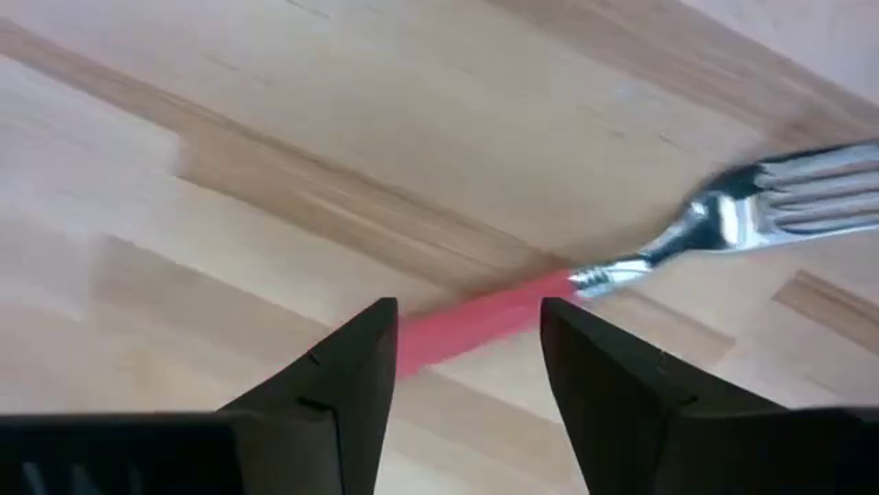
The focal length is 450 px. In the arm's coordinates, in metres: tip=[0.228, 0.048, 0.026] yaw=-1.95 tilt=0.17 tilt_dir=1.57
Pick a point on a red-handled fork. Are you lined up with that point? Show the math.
Red-handled fork: pixel (714, 219)
Going straight down, the gripper lands at: (487, 258)
Error right in the image ≈ 0.064 m
Error up in the image ≈ 0.016 m
Image right, in the arm's axes = (cos(yaw), sin(yaw)) = (cos(-1.95), sin(-1.95)) = (-0.370, -0.929)
Image up, in the arm's axes = (-sin(yaw), cos(yaw)) = (0.929, -0.370)
Move = error right × image right + error up × image up = 0.064 × (-0.370, -0.929) + 0.016 × (0.929, -0.370) = (-0.009, -0.065) m
Goal = tip + move = (0.228, 0.048) + (-0.009, -0.065) = (0.219, -0.017) m
Distance to move = √((-0.009)² + (-0.065)²) = 0.066 m
Lined up (within 0.02 m)? 0.066 ≥ 0.02, so no
